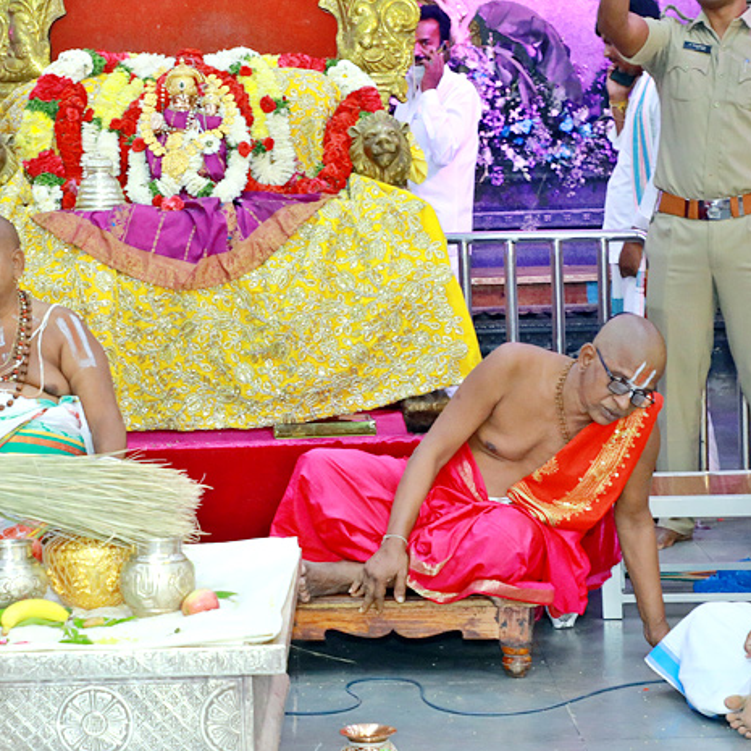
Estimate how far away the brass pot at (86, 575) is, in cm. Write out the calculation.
Edge pixels: (42, 555), (129, 555)
True size ~ 20.5 cm
Apparent size = 129 - 42 = 87 px
Focal length ~ 1720 px
Distance = focal length * true size / apparent size = 1720 * 20.5 / 87 = 405.3 cm
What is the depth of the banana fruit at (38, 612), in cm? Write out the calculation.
Edge pixels: (0, 619), (68, 611)
True size ~ 16.4 cm
Apparent size = sqrt((68 - 0)**2 + (619 - 611)**2) = 68 px
Distance = focal length * true size / apparent size = 1720 * 16.4 / 68 = 414.8 cm
